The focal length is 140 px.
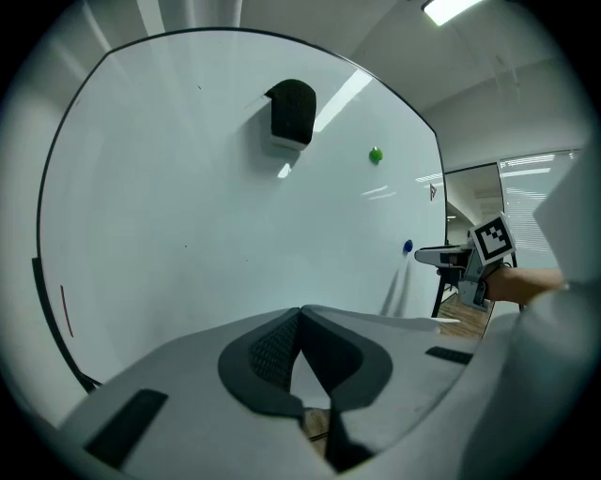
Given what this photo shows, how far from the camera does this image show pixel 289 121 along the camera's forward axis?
14.5cm

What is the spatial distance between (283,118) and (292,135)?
0.024 m

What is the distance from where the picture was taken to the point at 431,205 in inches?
13.54

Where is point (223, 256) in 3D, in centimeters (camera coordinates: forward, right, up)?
(16.7, -9.9, -2.1)

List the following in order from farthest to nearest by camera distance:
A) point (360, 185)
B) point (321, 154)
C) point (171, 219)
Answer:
1. point (360, 185)
2. point (321, 154)
3. point (171, 219)

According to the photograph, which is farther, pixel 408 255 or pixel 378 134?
pixel 408 255

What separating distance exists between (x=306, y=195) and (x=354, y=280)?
0.556 feet

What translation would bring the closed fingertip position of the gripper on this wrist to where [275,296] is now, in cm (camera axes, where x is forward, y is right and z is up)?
(8.4, -4.4, -2.8)

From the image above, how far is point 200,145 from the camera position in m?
0.144

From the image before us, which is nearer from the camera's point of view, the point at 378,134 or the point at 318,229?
the point at 318,229

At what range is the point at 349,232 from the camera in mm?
230

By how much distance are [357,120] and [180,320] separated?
1.515 feet

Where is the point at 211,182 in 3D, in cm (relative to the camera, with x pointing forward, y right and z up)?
(15.5, -11.3, 7.4)

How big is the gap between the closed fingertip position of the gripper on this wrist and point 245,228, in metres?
0.123

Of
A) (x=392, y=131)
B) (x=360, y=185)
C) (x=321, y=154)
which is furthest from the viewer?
(x=392, y=131)

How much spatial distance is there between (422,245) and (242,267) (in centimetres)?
44.1

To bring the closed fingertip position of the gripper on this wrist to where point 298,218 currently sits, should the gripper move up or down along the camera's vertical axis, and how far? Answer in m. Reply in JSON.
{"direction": "up", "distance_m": 0.084}

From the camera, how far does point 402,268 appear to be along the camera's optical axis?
294 mm

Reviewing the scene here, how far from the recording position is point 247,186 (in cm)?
17.1

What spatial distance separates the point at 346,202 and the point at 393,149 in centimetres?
21.4

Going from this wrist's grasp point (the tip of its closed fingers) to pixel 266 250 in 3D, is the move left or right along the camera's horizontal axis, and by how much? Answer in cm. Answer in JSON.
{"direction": "left", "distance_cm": 5.4}

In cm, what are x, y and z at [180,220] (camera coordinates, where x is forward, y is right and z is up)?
(14.6, -15.0, 2.4)

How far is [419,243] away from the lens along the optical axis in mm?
318

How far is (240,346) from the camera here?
5.5cm

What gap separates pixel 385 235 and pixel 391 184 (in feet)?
0.374

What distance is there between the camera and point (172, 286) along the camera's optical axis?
0.475ft

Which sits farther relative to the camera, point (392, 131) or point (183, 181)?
point (392, 131)
